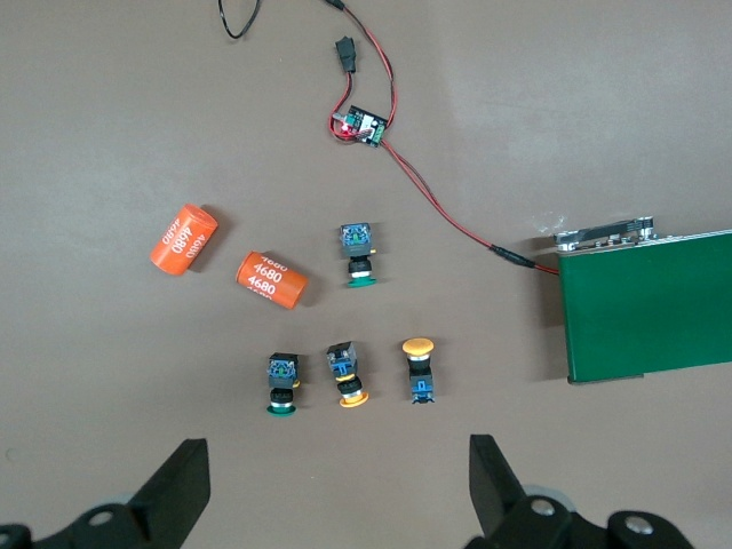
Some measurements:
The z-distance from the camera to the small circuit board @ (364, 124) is 21.1in.
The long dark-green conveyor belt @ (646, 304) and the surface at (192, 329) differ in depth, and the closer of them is the long dark-green conveyor belt @ (646, 304).
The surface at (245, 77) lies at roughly 21.4in from the camera.
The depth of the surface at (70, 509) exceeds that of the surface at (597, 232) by 6.1in.
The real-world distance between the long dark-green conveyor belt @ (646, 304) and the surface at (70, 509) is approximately 32.7in.
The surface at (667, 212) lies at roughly 21.5in from the camera.
